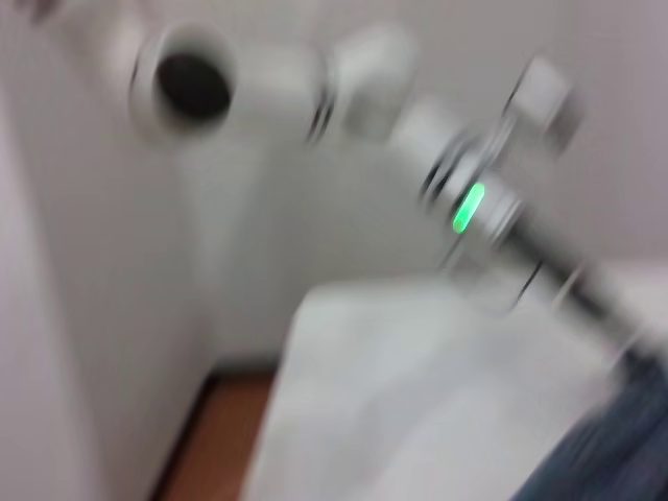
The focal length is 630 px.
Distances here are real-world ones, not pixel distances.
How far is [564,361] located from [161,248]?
1112mm

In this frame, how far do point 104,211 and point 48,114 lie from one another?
23.2 cm

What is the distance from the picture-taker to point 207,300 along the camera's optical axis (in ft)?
5.985

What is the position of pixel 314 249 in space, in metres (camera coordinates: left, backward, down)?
(0.071, -1.763, -0.008)

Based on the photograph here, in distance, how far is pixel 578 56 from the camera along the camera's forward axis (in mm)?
1488

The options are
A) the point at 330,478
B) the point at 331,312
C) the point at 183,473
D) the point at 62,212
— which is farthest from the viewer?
the point at 183,473

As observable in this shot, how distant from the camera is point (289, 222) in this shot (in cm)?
173.4

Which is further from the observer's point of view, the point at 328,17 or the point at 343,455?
the point at 328,17

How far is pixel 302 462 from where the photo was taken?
556 millimetres

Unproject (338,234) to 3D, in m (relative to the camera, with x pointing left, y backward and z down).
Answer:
(0.004, -1.738, -0.051)

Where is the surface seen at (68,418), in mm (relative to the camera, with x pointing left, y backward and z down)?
(523, -1227, 319)

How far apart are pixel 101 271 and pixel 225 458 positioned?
0.671 m

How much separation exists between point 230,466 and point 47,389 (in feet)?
1.955

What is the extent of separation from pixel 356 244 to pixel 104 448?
81.2 centimetres

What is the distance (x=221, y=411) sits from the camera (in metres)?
1.859

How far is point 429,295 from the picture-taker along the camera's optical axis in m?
0.762

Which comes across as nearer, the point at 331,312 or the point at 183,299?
the point at 331,312

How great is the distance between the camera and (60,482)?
128.3 cm

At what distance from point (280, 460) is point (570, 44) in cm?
127.8

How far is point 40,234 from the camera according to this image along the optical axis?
1089mm

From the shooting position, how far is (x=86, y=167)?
4.005 ft

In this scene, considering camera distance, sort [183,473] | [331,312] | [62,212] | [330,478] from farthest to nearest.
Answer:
[183,473], [62,212], [331,312], [330,478]

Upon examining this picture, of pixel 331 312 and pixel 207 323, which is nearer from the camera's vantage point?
pixel 331 312
